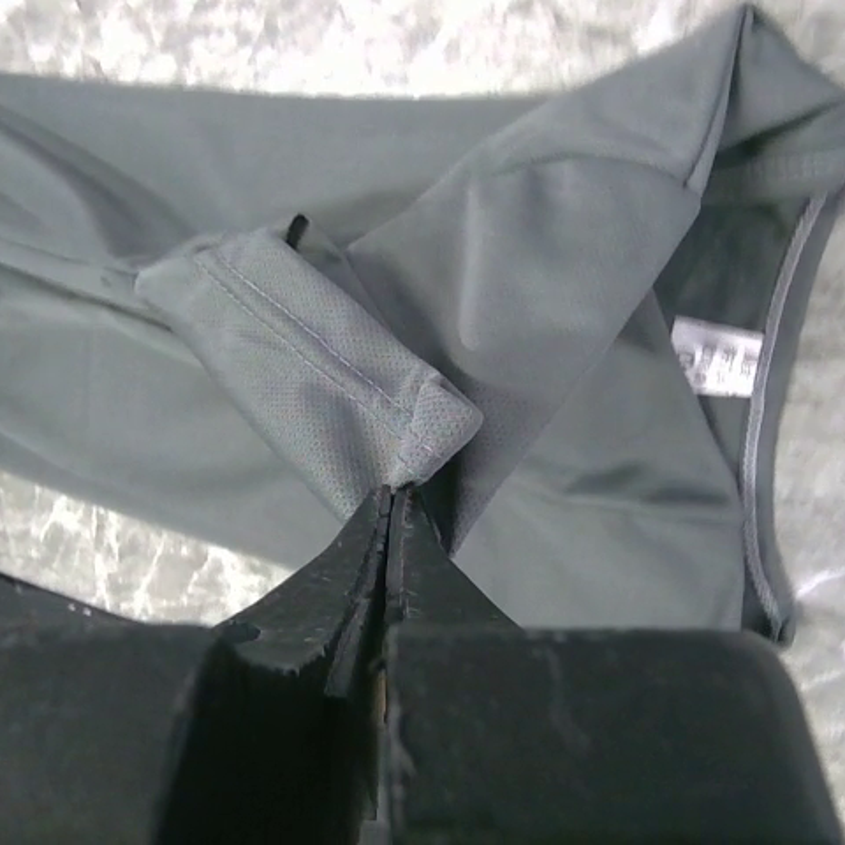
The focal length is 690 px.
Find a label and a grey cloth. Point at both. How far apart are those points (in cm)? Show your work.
Label: at (719, 356), depth ~ 24.3 cm
Grey cloth: at (81, 308), depth ~ 34.1 cm
Difference in the image plane ~ 27.5 cm
Depth difference = 34.1 - 24.3 = 9.8 cm
Distance = sqrt(difference in the image plane**2 + depth difference**2) = sqrt(27.5**2 + 9.8**2) = 29.2 cm
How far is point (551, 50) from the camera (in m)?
0.241
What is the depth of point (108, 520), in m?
0.368
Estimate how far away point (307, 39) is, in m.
0.272
